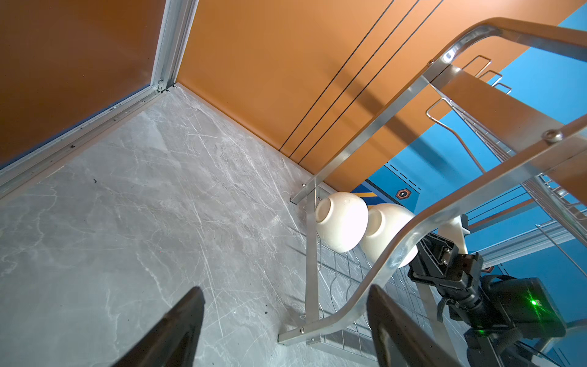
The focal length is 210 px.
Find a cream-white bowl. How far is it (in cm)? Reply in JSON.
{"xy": [341, 212], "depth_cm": 37.5}
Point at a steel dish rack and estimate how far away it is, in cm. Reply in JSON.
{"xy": [530, 163], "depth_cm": 15.0}
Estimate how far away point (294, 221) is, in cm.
46.1
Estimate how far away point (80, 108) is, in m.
0.32
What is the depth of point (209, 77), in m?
0.52
